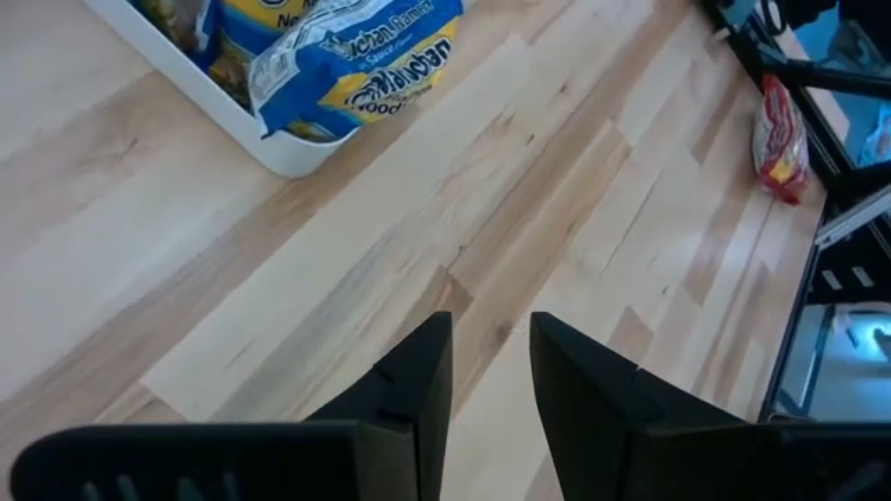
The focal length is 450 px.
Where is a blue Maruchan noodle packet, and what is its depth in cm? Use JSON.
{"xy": [354, 63], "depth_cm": 21.5}
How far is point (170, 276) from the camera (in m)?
0.265
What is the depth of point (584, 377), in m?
0.073
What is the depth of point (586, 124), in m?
0.461
